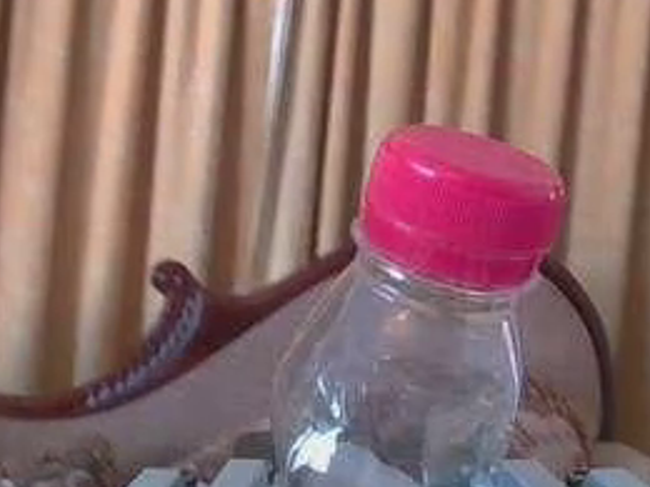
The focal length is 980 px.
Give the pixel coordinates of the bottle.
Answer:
(406, 348)

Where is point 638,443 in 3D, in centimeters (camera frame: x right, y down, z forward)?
(74.9, 47.6, 234.1)

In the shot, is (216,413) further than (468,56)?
No

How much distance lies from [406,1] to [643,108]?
2.063 ft

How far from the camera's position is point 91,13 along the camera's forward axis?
224.5cm

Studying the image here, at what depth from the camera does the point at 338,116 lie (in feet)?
7.547

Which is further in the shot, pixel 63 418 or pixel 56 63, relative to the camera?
pixel 56 63

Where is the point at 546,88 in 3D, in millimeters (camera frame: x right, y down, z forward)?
(532, -374, 2349)

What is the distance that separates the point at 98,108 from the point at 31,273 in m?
0.410

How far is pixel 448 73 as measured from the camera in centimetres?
233.7

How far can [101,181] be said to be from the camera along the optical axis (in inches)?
88.93

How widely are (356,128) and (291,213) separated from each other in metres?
0.256

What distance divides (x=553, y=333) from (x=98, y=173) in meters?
1.112

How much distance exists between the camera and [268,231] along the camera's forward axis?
227.6 centimetres

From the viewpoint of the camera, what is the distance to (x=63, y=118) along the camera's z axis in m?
2.243

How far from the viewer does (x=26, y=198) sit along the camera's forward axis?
7.351 ft

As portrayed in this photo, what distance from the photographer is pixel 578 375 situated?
5.701 ft

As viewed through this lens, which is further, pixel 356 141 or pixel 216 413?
pixel 356 141
